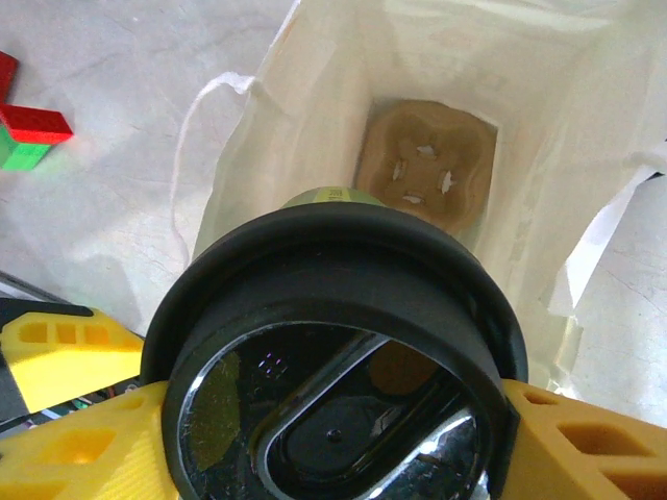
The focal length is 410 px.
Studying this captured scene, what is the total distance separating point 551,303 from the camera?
15.8cm

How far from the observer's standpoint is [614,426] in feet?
0.228

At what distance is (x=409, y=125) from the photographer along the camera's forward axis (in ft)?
1.161

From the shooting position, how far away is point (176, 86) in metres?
0.428

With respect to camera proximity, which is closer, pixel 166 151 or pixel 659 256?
pixel 659 256

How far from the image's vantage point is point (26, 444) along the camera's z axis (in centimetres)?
6.6

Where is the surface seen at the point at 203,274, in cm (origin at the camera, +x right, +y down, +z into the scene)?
(-2.5, 0.5, 8.3)

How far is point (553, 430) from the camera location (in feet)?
0.220

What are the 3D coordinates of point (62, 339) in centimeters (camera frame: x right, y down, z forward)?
(-11.6, 3.8, 17.7)

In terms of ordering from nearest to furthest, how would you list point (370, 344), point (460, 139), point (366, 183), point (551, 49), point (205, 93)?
point (370, 344) → point (551, 49) → point (460, 139) → point (366, 183) → point (205, 93)

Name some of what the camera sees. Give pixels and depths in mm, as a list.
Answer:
- desk [125,52]: 436 mm
- brown cardboard insert [427,172]: 370 mm
- white paper bag [542,156]: 203 mm
- open paper bag [542,115]: 225 mm
- red-and-green block [26,130]: 406 mm
- lidded takeout coffee [334,302]: 67 mm

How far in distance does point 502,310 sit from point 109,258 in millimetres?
461

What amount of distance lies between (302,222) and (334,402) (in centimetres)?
3.7

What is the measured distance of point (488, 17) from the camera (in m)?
0.186

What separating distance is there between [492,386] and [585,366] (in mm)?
371

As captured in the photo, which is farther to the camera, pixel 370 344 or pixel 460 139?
pixel 460 139

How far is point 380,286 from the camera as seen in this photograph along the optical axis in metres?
0.072

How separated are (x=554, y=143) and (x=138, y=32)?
1.420ft
